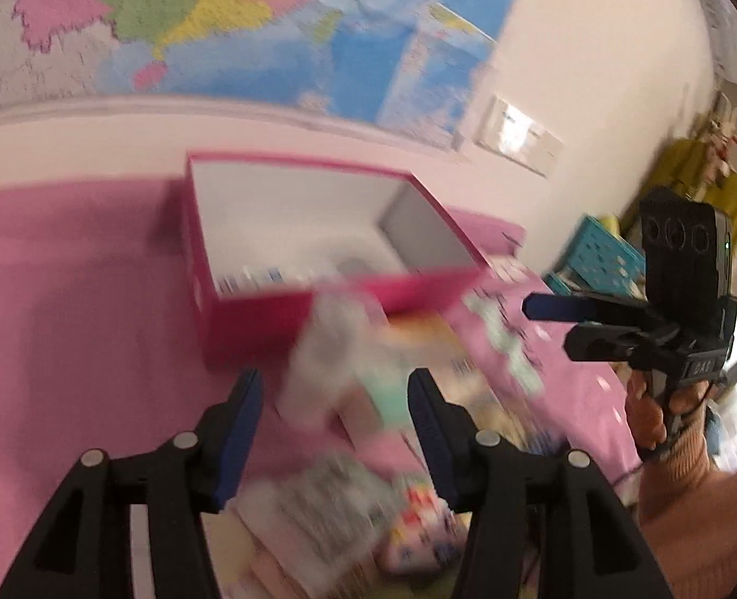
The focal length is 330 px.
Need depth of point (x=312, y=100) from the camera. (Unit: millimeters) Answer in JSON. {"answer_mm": 312}
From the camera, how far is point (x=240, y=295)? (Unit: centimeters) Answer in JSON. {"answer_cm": 18.5}
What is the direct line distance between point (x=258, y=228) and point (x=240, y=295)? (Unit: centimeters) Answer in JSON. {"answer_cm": 19.4}
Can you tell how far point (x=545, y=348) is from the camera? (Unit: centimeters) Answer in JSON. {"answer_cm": 45.6}
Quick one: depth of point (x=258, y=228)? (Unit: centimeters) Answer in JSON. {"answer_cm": 35.5}
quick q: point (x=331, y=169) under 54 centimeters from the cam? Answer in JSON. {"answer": true}
